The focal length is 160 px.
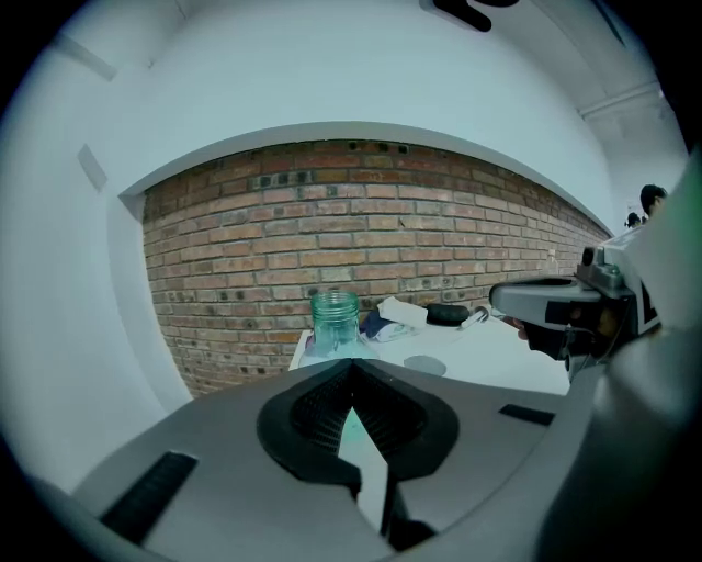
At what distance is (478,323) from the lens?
545 millimetres

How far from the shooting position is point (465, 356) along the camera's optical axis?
1.288ft

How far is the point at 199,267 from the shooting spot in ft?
1.74

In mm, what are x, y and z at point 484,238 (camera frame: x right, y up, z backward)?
(591, 186, -615)

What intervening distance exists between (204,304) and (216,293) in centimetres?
9.2

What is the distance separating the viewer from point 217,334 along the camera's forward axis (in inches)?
23.12

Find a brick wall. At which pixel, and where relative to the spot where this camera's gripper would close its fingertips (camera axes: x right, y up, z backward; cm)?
(362, 236), offset (3.0, 20.7, -45.7)

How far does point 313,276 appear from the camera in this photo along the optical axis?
1.887ft

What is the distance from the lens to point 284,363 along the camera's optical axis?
631 mm

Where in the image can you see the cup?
(426,362)

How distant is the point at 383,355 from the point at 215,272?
67.3 cm

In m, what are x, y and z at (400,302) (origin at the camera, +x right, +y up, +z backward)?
(0.172, -0.077, -0.565)

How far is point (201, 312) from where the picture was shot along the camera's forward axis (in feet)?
1.85

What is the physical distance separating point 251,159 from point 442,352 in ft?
2.98

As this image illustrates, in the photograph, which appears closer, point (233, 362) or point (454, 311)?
point (454, 311)

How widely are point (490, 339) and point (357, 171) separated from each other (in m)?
0.74

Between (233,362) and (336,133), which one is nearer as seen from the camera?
(336,133)

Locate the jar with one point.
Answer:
(335, 323)

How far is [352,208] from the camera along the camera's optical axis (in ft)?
1.79

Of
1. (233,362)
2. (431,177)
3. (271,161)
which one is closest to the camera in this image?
(271,161)
